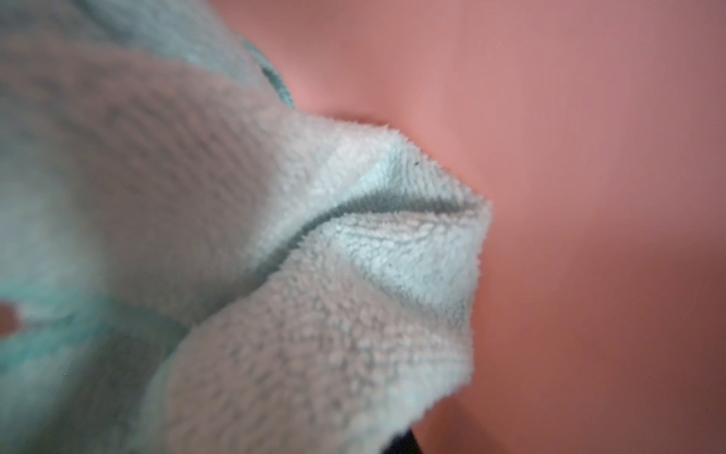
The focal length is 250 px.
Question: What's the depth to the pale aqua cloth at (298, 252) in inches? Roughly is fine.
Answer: The pale aqua cloth at (298, 252) is at a depth of 3 in.

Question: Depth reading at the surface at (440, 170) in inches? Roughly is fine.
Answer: Seen from the camera, the surface at (440, 170) lies at a depth of 3 in.

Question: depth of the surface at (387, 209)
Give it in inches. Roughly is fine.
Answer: Relative to the camera, the surface at (387, 209) sits at a depth of 3 in.

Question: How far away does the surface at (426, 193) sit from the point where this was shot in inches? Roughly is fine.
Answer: The surface at (426, 193) sits 3 in from the camera.

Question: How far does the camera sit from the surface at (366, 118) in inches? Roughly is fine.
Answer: The depth of the surface at (366, 118) is 3 in.

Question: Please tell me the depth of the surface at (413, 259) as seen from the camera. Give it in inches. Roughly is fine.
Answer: The estimated depth of the surface at (413, 259) from the camera is 3 in.

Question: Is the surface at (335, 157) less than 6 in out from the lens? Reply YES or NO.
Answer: YES

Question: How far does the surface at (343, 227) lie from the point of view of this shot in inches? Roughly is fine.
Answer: The depth at the surface at (343, 227) is 3 in.

